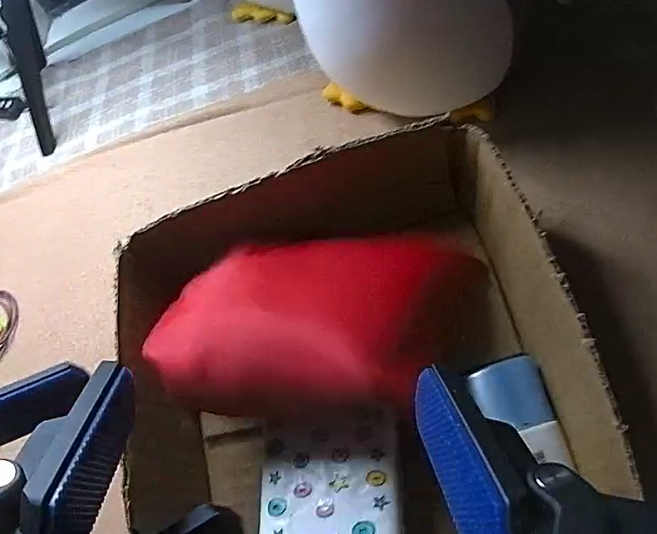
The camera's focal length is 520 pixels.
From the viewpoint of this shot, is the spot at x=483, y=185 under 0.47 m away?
yes
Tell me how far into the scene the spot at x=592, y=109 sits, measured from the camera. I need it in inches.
about 10.2 in
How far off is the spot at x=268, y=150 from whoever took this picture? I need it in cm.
about 30.9 cm
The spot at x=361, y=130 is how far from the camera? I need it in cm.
about 29.7 cm
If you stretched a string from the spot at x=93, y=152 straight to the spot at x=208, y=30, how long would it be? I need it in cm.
about 13.7 cm
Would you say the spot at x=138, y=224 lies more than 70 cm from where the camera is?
no
